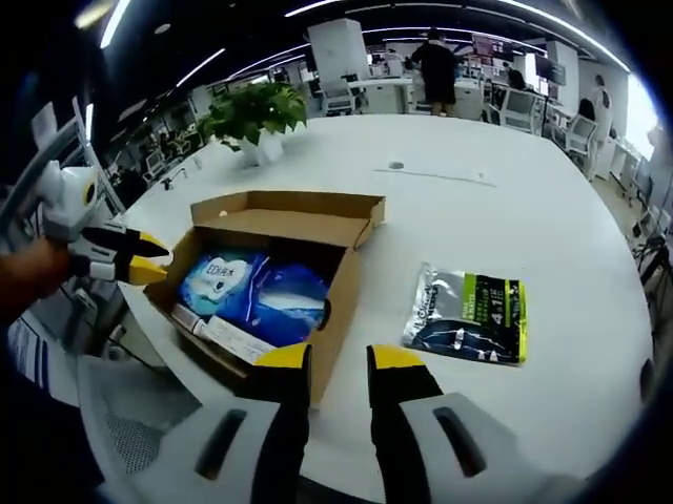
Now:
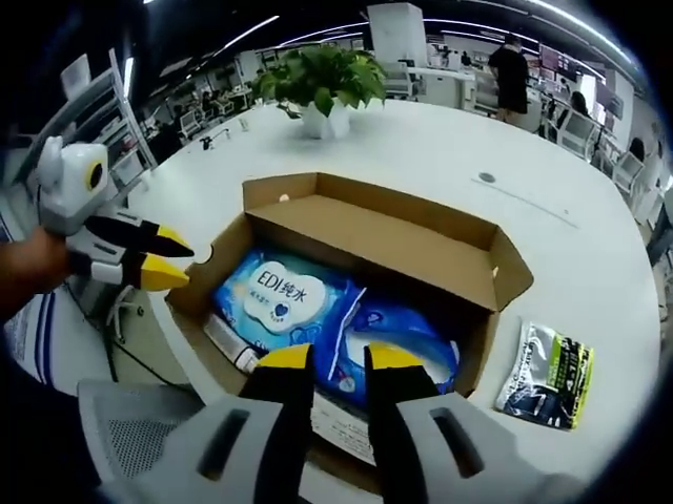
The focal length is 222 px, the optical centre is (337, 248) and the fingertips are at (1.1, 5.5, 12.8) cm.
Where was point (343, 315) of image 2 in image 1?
[255, 277]
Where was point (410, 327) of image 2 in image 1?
[300, 277]
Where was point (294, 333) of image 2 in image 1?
[228, 298]
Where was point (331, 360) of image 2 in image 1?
[247, 308]
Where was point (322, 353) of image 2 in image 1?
[242, 305]
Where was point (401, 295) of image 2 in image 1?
[296, 258]
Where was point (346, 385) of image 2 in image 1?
[255, 321]
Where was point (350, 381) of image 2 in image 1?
[258, 318]
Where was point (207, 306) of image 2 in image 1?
[174, 298]
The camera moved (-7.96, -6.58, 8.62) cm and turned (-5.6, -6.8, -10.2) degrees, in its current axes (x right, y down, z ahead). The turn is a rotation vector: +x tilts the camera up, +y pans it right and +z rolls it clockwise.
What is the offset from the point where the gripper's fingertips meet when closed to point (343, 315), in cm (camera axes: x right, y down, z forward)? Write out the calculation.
Same point in image 1: (255, 277)
Lens distortion: small
Without the rotation = (255, 277) rotated by (5.6, 6.8, 10.2) degrees = (282, 243)
Parallax in y = 243 - 315 = -72 px
Pixels from centre = 243 - 248 = -5 px
Depth = (focal length * move down - pixels from centre * move ahead) / parallax = (222 * (-6.58) - (-5) * 8.62) / (-72) = (-1460.76 - (-43.1)) / (-72) = -1417.66 / (-72) = 19.7 cm
Right of the camera ≈ 0.6 cm
Down from the camera ≈ 6.3 cm
From the fingertips = (right, down, depth) - fingertips = (0.6, 6.3, 19.7) - (1.1, 5.5, 12.8) = (-0.5, 0.8, 6.9) cm
Would closing now pinch that exact spot? no
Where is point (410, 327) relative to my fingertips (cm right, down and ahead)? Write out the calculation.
Same point in image 1: (300, 277)
Lens distortion: too large to triangulate
Depth by eye ≈ 17.0 cm
Right of the camera ≈ 6.1 cm
Down from the camera ≈ 6.6 cm
From the fingertips = (right, down, depth) - fingertips = (6.1, 6.6, 17.0) - (1.1, 5.5, 12.8) = (5.0, 1.1, 4.2) cm
Would closing now pinch that exact spot? no
